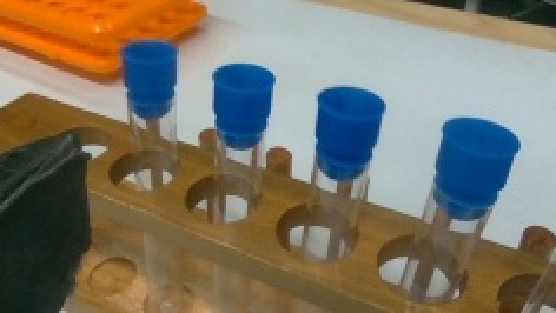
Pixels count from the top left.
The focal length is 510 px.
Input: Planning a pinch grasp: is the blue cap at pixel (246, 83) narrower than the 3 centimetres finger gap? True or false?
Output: True
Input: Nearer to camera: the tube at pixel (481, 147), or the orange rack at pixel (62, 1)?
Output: The tube
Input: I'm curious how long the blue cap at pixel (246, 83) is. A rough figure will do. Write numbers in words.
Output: Two centimetres
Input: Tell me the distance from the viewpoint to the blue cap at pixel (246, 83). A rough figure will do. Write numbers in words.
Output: Fourteen centimetres
